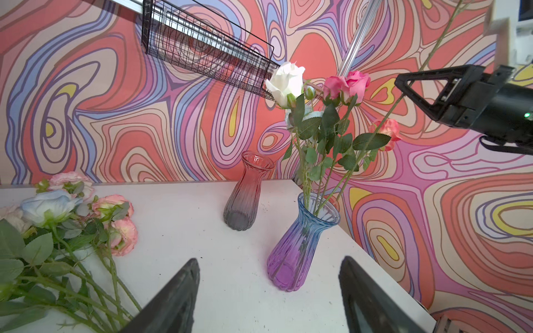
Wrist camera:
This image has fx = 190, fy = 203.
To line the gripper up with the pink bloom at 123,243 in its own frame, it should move 299mm to the left and 225mm down.
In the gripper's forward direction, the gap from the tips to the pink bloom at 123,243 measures 218mm.
